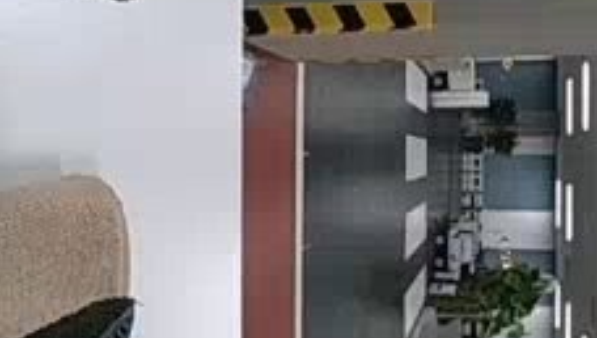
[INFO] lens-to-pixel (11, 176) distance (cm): 28.4
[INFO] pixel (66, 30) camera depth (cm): 31.3
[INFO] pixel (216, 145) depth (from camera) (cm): 46.0
